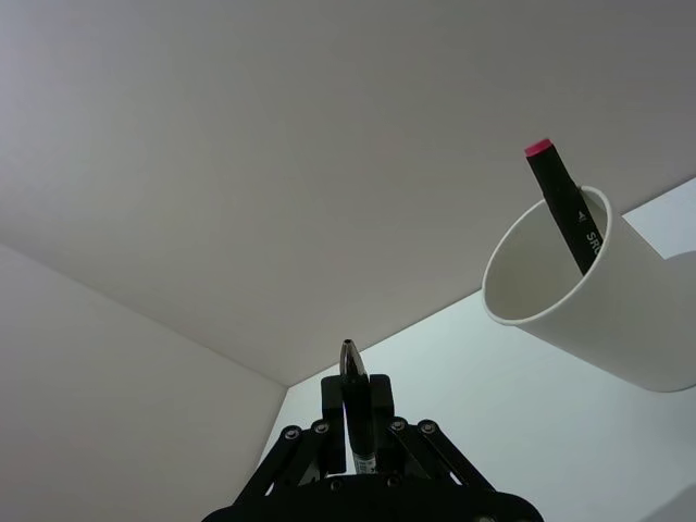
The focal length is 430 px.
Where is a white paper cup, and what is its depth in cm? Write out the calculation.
Pixel: (620, 318)
Endpoints: (576, 356), (633, 230)
Size in pixels = √((633 − 576)² + (356 − 230)²) = 138 px
Physical size ≈ 7.3 cm
Depth = focal length × physical size / size in pixels = 430 × 7.3 / 138 = 22.7 cm
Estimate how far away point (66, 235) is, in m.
0.675
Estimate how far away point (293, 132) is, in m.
0.393
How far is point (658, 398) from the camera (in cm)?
26.6
